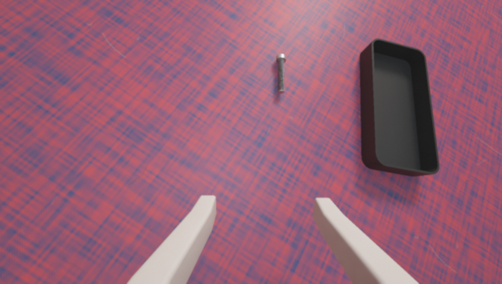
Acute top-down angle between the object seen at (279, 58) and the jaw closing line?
89°
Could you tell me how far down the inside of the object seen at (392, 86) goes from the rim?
0.016 m
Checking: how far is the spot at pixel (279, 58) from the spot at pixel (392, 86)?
0.123 m
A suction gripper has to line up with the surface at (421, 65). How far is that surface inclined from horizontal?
90°
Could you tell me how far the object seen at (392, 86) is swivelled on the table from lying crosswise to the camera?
82°
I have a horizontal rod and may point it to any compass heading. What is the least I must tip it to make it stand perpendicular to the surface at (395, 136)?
90°
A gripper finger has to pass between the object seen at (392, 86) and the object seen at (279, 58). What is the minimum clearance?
0.079 m
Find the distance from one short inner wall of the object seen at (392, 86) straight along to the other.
0.126 m
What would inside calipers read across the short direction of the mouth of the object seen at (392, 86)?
0.058 m
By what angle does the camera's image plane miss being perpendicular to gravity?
19°
